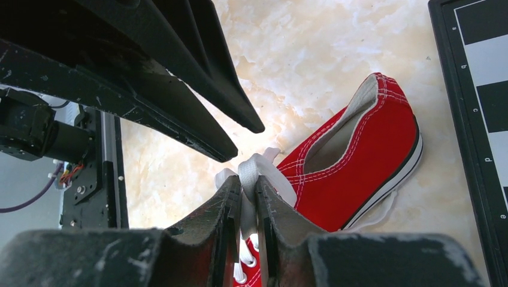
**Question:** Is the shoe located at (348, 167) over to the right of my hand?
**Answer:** yes

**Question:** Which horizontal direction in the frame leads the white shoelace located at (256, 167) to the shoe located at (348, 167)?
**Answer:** right

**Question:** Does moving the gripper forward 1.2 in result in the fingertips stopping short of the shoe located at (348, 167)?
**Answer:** no

